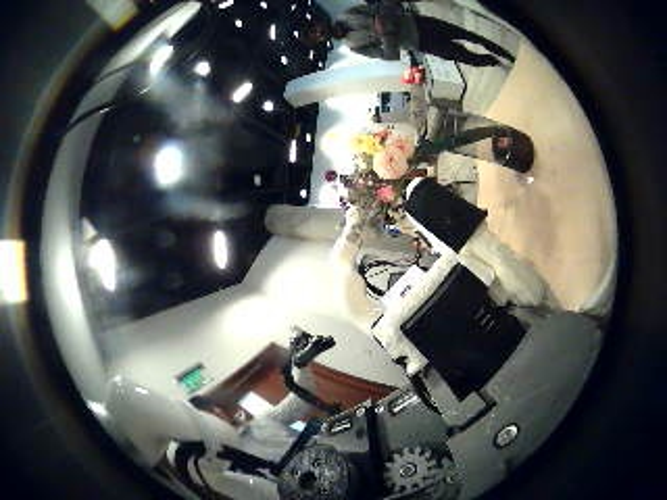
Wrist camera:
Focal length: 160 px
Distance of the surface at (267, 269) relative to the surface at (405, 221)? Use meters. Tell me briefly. Measured point to point, the surface at (405, 221) and the surface at (267, 269) are 3.015 m apart.
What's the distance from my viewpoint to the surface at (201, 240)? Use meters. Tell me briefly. The depth of the surface at (201, 240) is 2.289 m.
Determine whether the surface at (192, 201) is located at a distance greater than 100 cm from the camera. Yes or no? Yes
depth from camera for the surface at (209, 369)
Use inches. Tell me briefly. The range from the camera to the surface at (209, 369) is 40.5 in.
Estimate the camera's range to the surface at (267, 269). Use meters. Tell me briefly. The camera sees the surface at (267, 269) at a depth of 2.998 m.
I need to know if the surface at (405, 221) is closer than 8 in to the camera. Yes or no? No
